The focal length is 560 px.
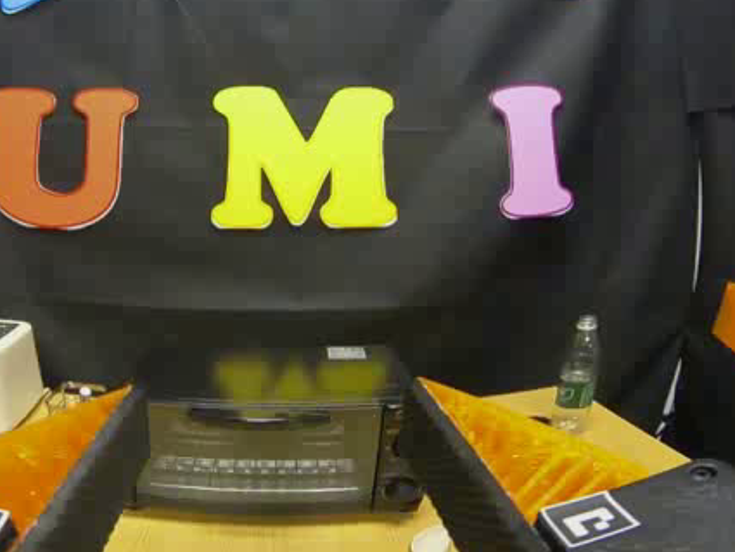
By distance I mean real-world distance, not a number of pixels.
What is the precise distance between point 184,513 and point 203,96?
2.396 ft

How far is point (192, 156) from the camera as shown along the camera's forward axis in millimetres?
867

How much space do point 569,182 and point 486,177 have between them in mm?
177

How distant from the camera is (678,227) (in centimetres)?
101.6

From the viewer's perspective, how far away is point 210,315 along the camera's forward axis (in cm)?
91.3

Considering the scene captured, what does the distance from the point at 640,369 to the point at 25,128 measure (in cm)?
132.6

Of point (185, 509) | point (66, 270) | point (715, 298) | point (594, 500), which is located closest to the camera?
point (594, 500)

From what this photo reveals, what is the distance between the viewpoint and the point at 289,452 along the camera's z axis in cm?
53.3

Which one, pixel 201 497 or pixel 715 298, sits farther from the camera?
pixel 715 298

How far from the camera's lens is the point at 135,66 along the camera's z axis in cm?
82.2

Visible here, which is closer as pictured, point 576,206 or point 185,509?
point 185,509

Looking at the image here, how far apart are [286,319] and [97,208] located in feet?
1.272

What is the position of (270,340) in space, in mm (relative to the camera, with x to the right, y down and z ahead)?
(-161, 128, 937)

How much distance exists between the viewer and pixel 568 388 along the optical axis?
2.377 feet

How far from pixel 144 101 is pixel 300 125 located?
275mm

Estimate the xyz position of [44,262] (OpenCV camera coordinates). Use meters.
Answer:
(-0.555, -0.003, 0.846)

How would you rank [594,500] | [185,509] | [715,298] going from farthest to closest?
[715,298] > [185,509] > [594,500]

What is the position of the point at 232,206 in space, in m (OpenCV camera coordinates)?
(-0.224, -0.128, 0.894)

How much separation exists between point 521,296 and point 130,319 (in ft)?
2.297

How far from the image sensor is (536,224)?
0.994 meters

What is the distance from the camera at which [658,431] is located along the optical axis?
1.151 metres

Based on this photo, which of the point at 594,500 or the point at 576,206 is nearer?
the point at 594,500

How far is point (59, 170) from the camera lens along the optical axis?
82.9 cm
